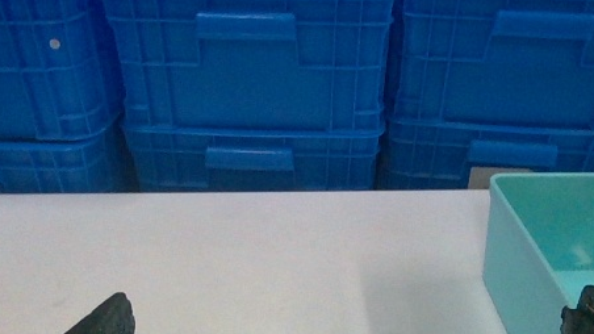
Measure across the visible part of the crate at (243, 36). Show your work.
Real size ≈ 29.0 cm
Edge pixels: (115, 35), (386, 38)
Apparent size = √((386 - 115)² + (38 - 35)²) = 271 px
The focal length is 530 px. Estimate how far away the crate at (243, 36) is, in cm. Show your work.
Depth = focal length · real size / apparent size = 530 · 29.0 / 271 = 56.7 cm
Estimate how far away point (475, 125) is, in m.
0.65
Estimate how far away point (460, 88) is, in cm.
63.1
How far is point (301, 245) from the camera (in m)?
0.52
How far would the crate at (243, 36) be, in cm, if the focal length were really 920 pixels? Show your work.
Depth = focal length · real size / apparent size = 920 · 29.0 / 271 = 98.5 cm
